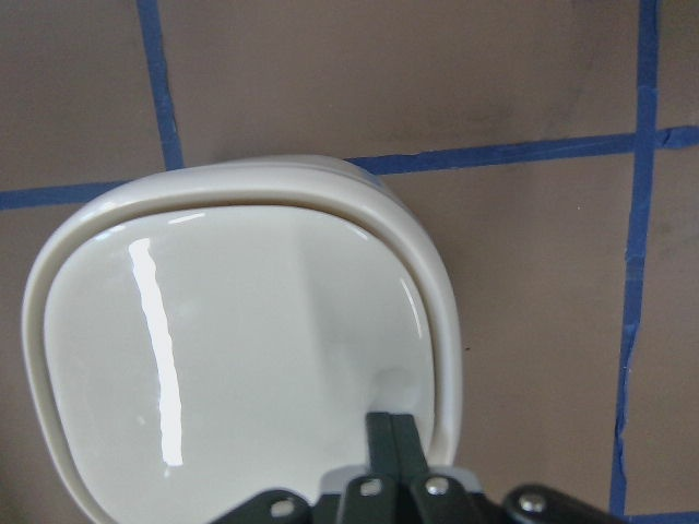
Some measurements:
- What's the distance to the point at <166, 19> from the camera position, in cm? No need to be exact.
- roughly 24 cm
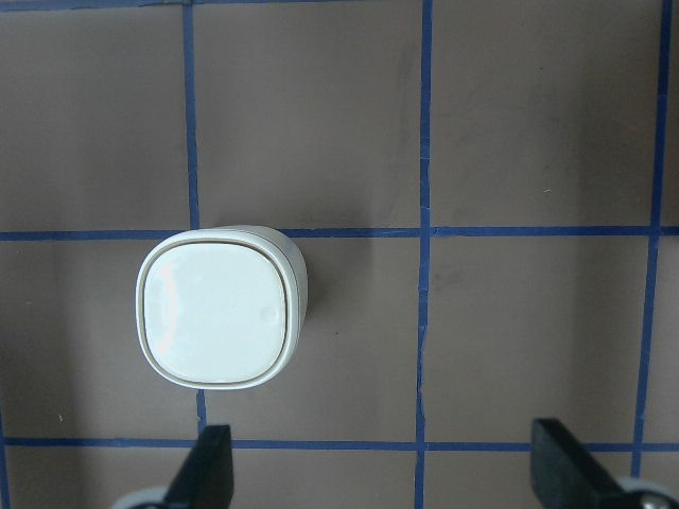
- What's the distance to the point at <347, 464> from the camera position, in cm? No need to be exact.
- roughly 55 cm
